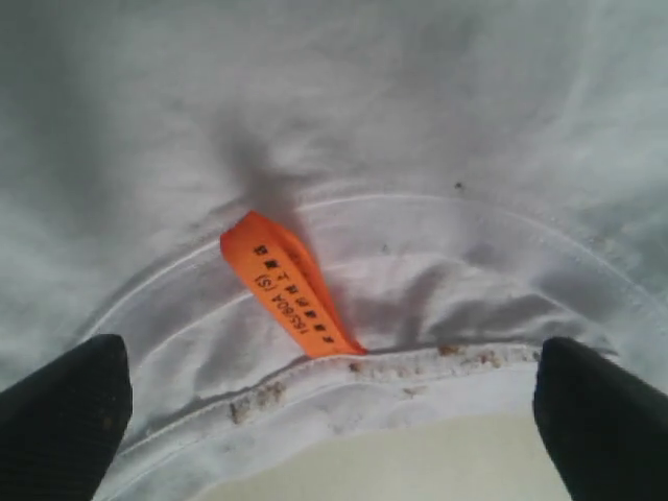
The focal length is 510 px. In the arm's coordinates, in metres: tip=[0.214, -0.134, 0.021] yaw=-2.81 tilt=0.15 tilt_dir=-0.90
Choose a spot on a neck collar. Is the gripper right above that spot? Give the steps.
Neck collar: at (416, 366)
Going straight down, the gripper lands at: (332, 336)
Error right in the picture ≈ 0.023 m
Error up in the picture ≈ -0.010 m
Picture right, in the arm's axes = (cos(yaw), sin(yaw)) = (cos(-2.81), sin(-2.81)) = (-0.946, -0.326)
Picture up, in the arm's axes = (-sin(yaw), cos(yaw)) = (0.326, -0.946)
Move = error right × picture right + error up × picture up = 0.023 × (-0.946, -0.326) + (-0.010) × (0.326, -0.946) = (-0.025, 0.002) m
Goal = tip + move = (0.214, -0.134) + (-0.025, 0.002) = (0.189, -0.132) m
Distance to move = √((-0.025)² + 0.002²) = 0.025 m
Lined up (within 0.02 m)? 0.025 ≥ 0.02, so no
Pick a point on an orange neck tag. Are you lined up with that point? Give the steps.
Orange neck tag: at (287, 283)
Going straight down, the gripper lands at: (332, 336)
Error right in the picture ≈ -0.011 m
Error up in the picture ≈ 0.017 m
Picture right, in the arm's axes = (cos(yaw), sin(yaw)) = (cos(-2.81), sin(-2.81)) = (-0.946, -0.326)
Picture up, in the arm's axes = (-sin(yaw), cos(yaw)) = (0.326, -0.946)
Move = error right × picture right + error up × picture up = -0.011 × (-0.946, -0.326) + 0.017 × (0.326, -0.946) = (0.016, -0.012) m
Goal = tip + move = (0.214, -0.134) + (0.016, -0.012) = (0.230, -0.146) m
Distance to move = √(0.016² + (-0.012)²) = 0.02000 m
Lined up (within 0.02 m)? 0.02000 ≥ 0.02, so no
